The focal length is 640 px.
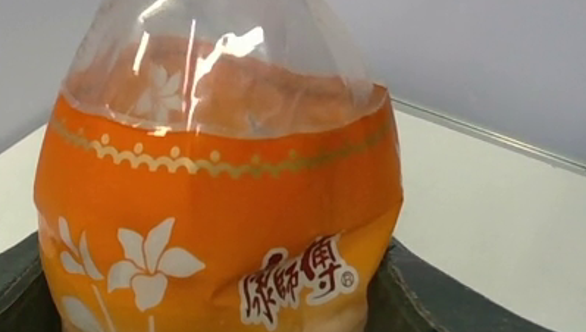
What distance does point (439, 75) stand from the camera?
2.947 feet

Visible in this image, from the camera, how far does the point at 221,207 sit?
0.082m

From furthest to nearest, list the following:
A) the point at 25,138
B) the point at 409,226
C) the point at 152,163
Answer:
1. the point at 25,138
2. the point at 409,226
3. the point at 152,163

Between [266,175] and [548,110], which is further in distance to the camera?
[548,110]

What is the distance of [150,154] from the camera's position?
0.081 meters

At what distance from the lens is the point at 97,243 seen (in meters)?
0.083

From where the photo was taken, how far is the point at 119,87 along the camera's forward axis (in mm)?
85

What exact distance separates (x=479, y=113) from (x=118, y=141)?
2.837ft

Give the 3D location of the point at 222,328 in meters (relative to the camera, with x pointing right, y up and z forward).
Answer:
(-0.010, -0.022, 0.087)

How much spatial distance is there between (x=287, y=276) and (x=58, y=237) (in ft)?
0.107

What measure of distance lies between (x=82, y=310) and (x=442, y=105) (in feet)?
2.867

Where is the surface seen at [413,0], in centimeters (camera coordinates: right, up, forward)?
(16.0, 22.2, 85.9)

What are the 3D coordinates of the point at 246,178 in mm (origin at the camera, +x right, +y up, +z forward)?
(-6, -2, 82)

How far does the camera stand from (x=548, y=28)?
0.783m

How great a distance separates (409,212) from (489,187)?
111 mm

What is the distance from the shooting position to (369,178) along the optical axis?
96mm

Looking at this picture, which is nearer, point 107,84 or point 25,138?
point 107,84

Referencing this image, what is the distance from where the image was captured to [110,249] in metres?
0.083

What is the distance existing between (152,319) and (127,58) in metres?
0.036

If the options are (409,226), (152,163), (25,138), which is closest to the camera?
(152,163)

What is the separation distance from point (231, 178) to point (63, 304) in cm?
3.3

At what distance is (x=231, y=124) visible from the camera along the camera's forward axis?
0.083 metres

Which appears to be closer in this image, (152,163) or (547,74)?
(152,163)
